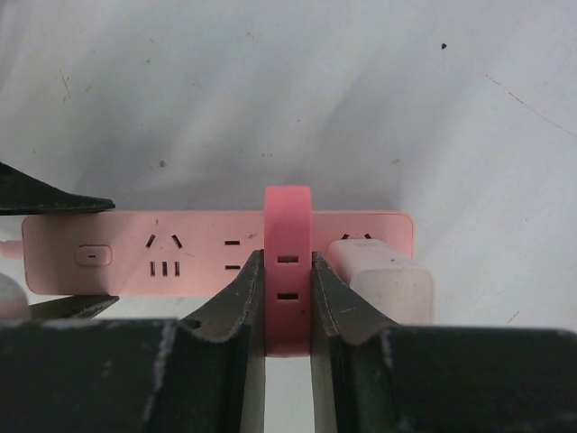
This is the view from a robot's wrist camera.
Question: Which is the more distant of the point at <553, 248> and the point at <377, 326>?
Answer: The point at <553, 248>

Question: Is the gap between the camera and the point at <380, 373> smaller than 3 in? Answer yes or no.
Answer: Yes

Question: What's the straight distance from the point at <110, 107> over to the point at <345, 216>?
Answer: 5.7 in

Question: So is the point at <110, 107> further from the camera than 5.8 in, would you say? Answer yes or no.
Answer: Yes

Question: Where along the depth axis is the point at <380, 42>, counting from the camera?
Answer: 7.6 in

Question: How far is the point at <345, 216> from me, looking through this camera?
Answer: 7.2 in

Question: distance from camera to the point at <26, 127>?
Answer: 7.8 in

